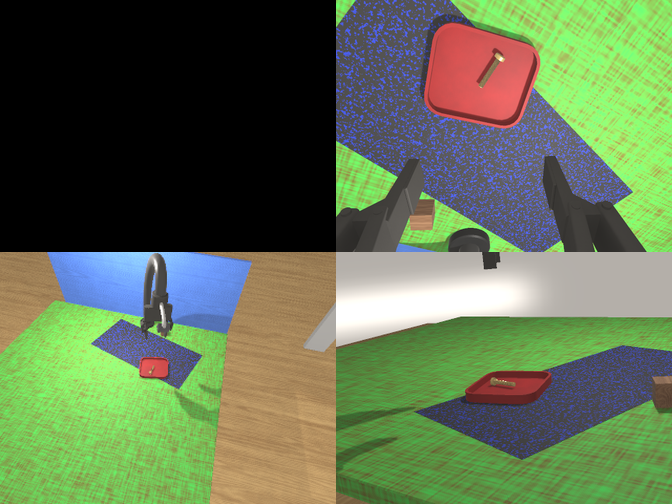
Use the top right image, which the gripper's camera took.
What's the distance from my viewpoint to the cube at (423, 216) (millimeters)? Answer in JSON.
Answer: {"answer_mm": 436}
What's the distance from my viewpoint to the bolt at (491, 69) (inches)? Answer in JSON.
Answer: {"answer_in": 13.7}
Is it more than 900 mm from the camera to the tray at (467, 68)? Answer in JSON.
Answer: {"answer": false}
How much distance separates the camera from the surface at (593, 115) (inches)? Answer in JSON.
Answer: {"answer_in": 16.6}
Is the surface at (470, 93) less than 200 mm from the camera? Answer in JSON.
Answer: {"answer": false}
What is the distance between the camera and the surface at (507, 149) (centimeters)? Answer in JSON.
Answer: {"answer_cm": 43.5}
